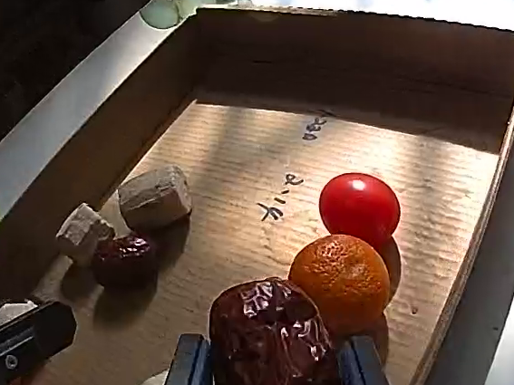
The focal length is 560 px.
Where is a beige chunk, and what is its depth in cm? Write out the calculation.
Pixel: (154, 199)
Edges: (121, 210), (189, 187)
Span in pixels = sqrt((189 - 121)^2 + (210 - 187)^2) = 72 px
Actual span: about 3.3 cm
Depth = focal length * actual span / span in pixels = 560 * 3.3 / 72 = 25.7 cm
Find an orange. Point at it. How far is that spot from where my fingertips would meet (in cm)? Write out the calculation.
Where the fingertips would meet: at (274, 359), depth: about 12.9 cm
Orange: at (341, 274), depth: about 18.6 cm
Forward = object depth - fingertip depth = 18.6 - 12.9 = 5.7 cm
Right of the fingertips: about 2.3 cm
Down from the fingertips: about -1.4 cm
Total distance = sqrt(forward^2 + right^2 + down^2) = sqrt(5.7^2 + 2.3^2 + (-1.4)^2) = 6.3 cm
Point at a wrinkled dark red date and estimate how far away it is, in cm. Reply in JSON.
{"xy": [276, 363], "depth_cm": 11.2}
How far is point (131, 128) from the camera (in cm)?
31.4
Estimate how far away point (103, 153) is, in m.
0.301
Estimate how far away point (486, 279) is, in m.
0.201
